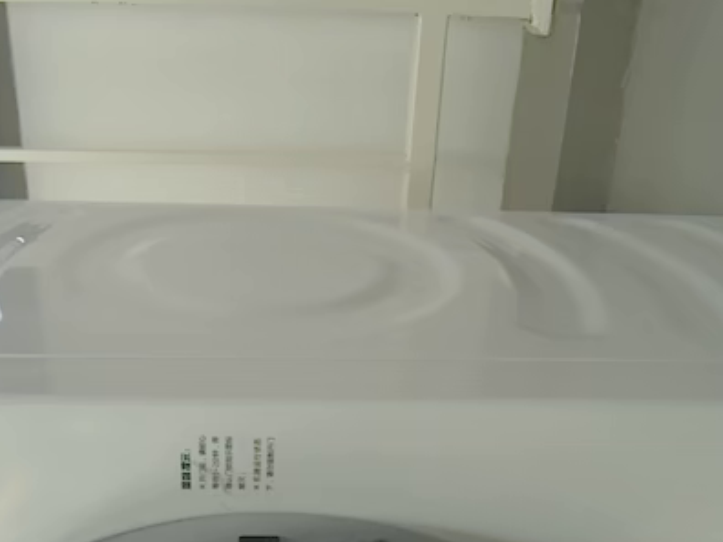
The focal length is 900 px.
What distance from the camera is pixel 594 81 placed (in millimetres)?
1093

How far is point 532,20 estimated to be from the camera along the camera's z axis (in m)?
1.15

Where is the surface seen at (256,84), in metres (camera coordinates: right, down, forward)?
(-0.133, -0.226, 1.166)

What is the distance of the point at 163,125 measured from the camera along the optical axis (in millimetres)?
1165

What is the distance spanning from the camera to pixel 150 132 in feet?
3.82

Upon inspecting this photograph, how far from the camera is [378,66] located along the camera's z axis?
117.9 cm

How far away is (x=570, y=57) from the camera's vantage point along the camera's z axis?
3.570ft

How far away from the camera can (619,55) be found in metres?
1.09

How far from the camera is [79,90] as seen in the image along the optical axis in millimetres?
1144

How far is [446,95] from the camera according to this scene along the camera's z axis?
1199 mm
